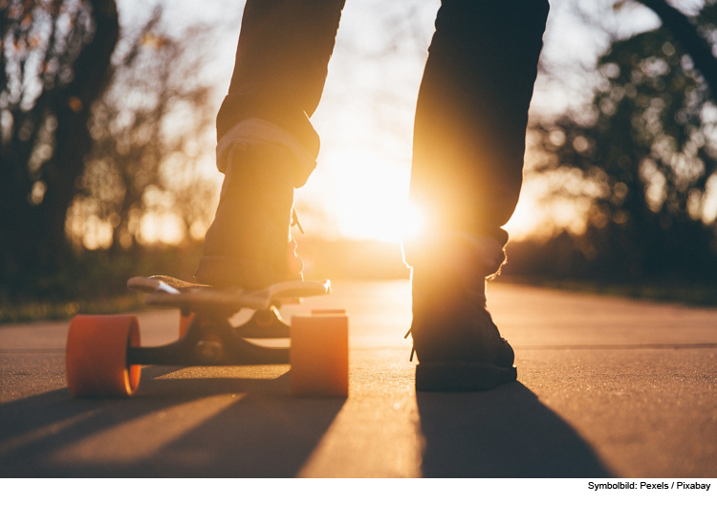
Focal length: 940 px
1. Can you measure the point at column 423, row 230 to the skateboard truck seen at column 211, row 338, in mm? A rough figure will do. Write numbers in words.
Two hundred twenty-six millimetres
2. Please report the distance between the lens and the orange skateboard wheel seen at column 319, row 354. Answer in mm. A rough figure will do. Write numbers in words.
Seven hundred ninety-two millimetres
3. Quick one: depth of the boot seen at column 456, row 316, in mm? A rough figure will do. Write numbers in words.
Eight hundred forty-seven millimetres
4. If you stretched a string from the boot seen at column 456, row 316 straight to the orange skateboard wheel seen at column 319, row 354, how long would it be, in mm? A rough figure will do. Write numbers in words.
One hundred thirty-six millimetres
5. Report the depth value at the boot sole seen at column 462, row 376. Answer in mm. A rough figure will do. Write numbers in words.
Eight hundred thirty-eight millimetres
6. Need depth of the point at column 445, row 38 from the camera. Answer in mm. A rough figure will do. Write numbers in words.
Nine hundred one millimetres
